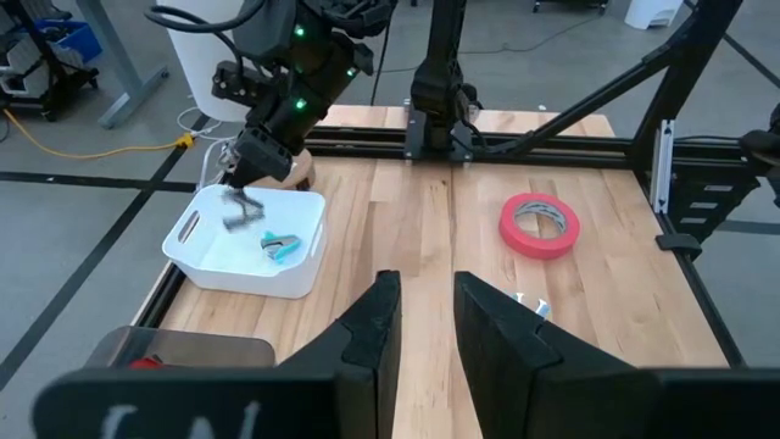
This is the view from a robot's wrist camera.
- Holding the camera still, in which sideways direction must the white bin at (221, 257) be moved to be centred in the image?
- right
- Tell me whether the red tape roll at (527, 203) is left or right of the white bin at (221, 257) in the image.
- right
- Is the red tape roll at (527, 203) too wide to fit between the fingers when they open to 5 centimeters?
- yes
